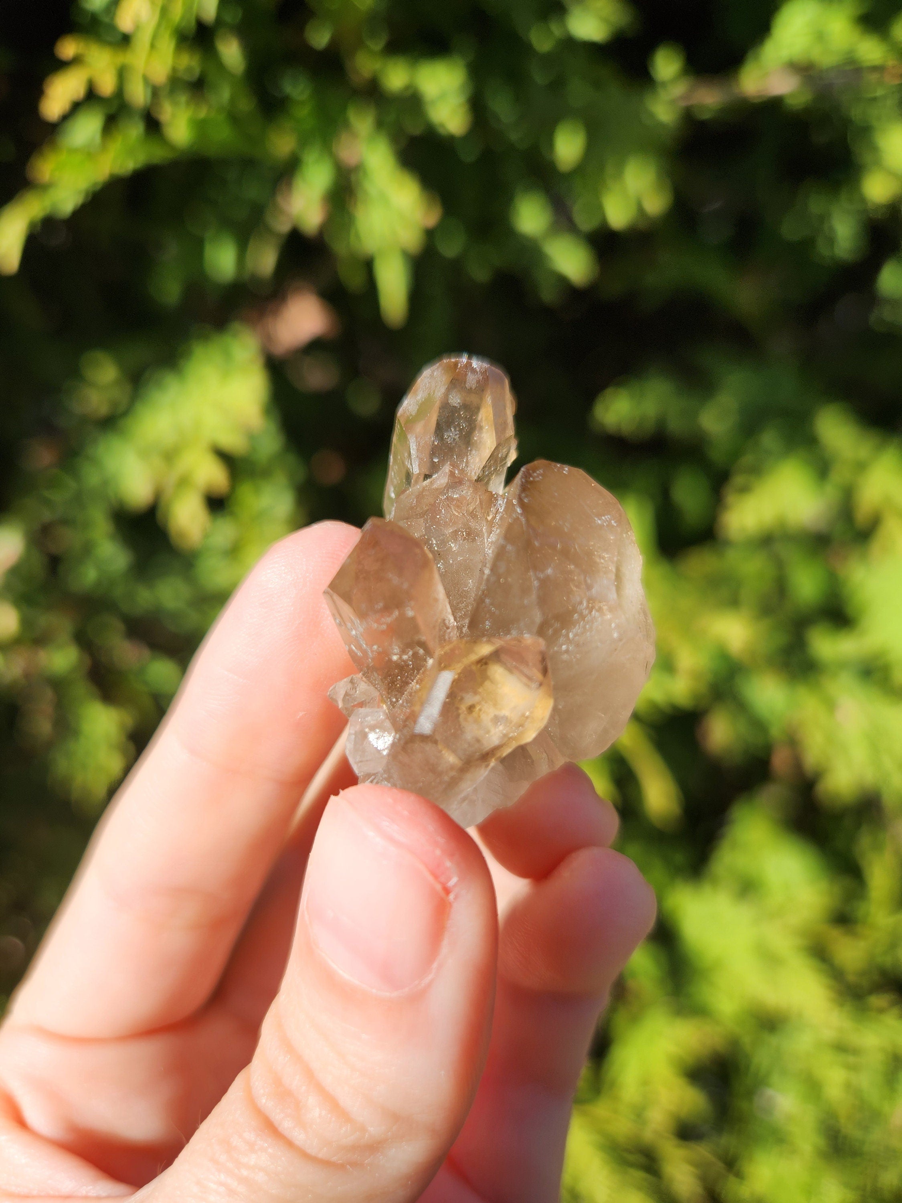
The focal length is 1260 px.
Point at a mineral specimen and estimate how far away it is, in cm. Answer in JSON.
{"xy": [485, 608], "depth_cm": 12.5}
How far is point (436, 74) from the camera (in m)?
0.187
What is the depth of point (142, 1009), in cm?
15.8
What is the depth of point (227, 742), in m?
0.155
